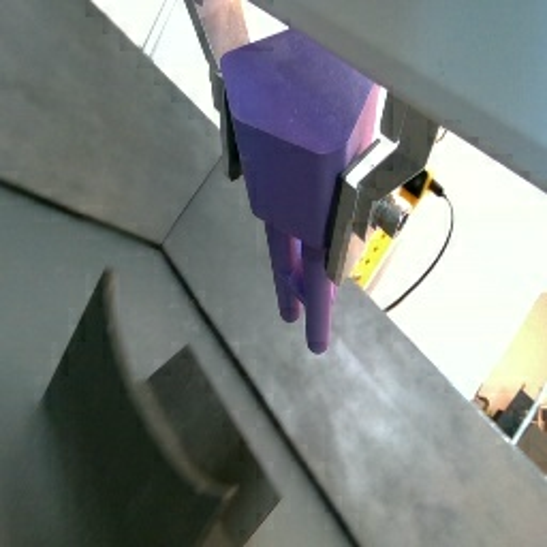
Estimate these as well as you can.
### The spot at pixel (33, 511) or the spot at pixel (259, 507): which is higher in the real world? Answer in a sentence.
Of the spot at pixel (33, 511) and the spot at pixel (259, 507), the spot at pixel (259, 507) is higher.

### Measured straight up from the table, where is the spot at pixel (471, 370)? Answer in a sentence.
Relative to the table, the height of the spot at pixel (471, 370) is 171 mm.

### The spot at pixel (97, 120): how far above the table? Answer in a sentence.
The spot at pixel (97, 120) is 77 mm above the table.

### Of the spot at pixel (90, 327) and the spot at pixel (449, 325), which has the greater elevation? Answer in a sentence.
The one that's higher is the spot at pixel (449, 325).

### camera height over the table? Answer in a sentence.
The camera is 161 mm above the table.

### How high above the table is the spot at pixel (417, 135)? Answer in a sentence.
Measured up from the table, the spot at pixel (417, 135) is at 193 mm.

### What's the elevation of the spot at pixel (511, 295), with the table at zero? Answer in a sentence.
Relative to the table, the height of the spot at pixel (511, 295) is 266 mm.

